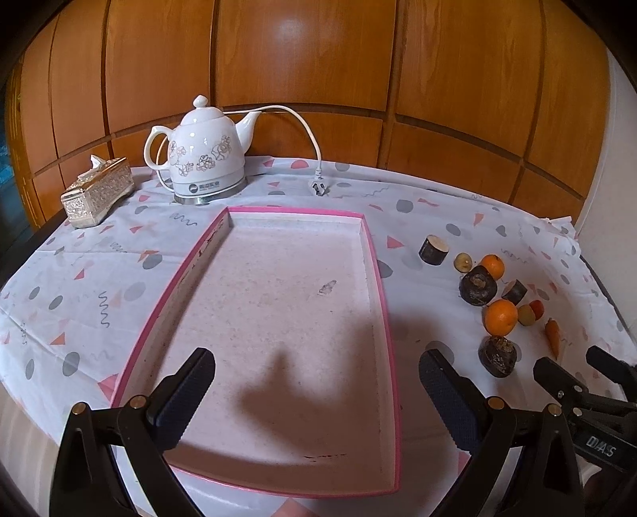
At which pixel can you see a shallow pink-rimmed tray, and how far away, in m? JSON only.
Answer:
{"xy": [380, 303], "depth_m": 0.200}

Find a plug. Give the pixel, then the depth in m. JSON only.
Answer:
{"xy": [319, 187], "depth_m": 0.419}

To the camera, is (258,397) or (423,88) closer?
(258,397)

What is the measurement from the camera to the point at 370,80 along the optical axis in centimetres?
36.6

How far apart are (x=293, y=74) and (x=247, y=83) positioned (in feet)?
0.33

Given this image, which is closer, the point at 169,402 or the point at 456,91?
the point at 169,402

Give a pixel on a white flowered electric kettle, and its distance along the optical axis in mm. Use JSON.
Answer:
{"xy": [205, 159], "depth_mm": 345}

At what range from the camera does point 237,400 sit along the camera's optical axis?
0.15 meters

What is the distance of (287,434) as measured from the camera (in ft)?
0.45

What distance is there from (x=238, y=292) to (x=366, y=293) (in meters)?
0.13

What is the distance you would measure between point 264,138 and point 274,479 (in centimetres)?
57.0

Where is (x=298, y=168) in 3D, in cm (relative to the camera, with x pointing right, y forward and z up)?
(-3.8, 48.1, 23.0)

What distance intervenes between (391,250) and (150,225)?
378 millimetres

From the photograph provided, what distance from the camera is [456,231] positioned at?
1.248ft

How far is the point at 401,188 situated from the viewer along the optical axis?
0.47 meters

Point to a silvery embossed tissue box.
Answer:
(98, 190)

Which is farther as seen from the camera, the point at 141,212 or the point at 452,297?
the point at 141,212

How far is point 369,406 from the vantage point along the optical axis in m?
0.16

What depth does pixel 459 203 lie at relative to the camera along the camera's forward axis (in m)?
0.46

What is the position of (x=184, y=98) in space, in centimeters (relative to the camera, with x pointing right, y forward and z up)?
(-31.0, 39.6, 41.7)

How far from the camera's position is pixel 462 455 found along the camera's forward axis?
4.77 inches
